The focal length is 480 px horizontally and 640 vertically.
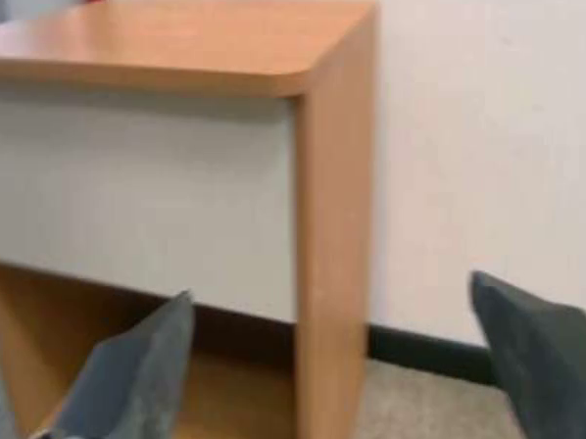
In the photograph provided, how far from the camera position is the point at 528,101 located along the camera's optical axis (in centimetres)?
64.8

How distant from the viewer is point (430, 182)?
72.1cm

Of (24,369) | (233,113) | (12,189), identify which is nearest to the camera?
(233,113)

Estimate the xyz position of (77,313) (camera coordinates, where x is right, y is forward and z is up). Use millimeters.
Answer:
(-307, 678, -101)

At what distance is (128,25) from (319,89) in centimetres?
25.4

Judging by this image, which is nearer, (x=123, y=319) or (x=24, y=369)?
(x=24, y=369)

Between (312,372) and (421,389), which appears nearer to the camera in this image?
(312,372)

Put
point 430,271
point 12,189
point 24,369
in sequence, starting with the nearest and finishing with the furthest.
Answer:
point 12,189, point 24,369, point 430,271

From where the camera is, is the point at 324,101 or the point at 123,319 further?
the point at 123,319

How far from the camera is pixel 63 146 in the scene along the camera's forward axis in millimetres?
434

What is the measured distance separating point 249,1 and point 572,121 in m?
0.450

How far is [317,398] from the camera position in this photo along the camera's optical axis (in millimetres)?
457

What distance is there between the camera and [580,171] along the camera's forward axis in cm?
65.5

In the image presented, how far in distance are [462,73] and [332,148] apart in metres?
0.321

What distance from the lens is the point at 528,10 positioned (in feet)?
2.018

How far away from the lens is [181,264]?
1.442 feet

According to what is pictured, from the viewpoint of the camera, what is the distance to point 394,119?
2.315 ft

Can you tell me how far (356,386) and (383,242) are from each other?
17.9 centimetres

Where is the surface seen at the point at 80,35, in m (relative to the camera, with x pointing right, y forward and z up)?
(-0.208, 0.480, 0.135)

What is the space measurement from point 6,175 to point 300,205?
299 millimetres

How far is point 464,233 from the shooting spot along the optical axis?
73.0 cm

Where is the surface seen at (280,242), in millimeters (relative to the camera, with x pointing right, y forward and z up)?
(-10, 397, -15)

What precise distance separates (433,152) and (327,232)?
1.085 ft
